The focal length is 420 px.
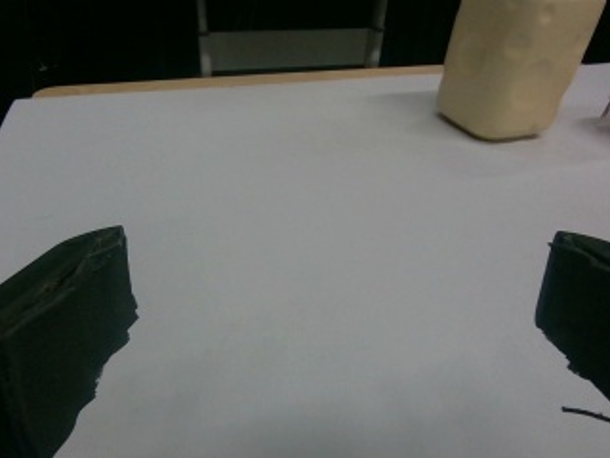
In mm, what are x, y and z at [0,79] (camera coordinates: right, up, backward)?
(-889, 437, -1179)

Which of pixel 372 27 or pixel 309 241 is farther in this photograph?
pixel 372 27

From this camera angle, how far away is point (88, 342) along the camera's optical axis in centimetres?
7.1

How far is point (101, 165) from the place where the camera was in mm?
285

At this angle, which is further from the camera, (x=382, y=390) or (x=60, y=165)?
(x=60, y=165)

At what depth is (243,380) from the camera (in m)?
0.161

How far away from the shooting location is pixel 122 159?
0.294 metres

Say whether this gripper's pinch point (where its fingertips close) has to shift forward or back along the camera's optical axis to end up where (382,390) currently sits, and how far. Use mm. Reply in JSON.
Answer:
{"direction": "forward", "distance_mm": 49}

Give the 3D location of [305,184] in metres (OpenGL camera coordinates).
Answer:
(0.000, 0.030, -0.283)

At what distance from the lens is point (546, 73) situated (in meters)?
0.323

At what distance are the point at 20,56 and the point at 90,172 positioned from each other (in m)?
1.215

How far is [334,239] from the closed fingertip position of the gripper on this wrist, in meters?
0.123

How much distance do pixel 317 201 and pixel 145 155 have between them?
13.5 centimetres

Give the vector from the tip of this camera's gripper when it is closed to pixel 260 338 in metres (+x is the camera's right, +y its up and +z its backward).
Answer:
(-0.026, -0.040, -0.064)

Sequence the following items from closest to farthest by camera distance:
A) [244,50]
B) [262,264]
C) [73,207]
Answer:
[262,264], [73,207], [244,50]

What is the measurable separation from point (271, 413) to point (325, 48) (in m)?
1.856

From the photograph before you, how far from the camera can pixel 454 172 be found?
0.309 meters

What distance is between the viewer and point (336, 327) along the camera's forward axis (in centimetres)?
18.5

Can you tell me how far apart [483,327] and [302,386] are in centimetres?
9.0

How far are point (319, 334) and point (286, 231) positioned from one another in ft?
0.244

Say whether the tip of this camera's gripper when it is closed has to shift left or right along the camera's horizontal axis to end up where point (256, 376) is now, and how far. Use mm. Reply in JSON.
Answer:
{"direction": "left", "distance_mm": 26}

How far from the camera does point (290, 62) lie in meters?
1.791

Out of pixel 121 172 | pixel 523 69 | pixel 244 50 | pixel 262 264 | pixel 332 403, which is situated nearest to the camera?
pixel 332 403

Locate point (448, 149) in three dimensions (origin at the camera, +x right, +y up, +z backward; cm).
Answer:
(11.7, 6.5, -34.1)

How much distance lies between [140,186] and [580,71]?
594 millimetres

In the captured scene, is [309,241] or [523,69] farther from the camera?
[523,69]

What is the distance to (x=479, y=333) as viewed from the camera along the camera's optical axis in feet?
0.618
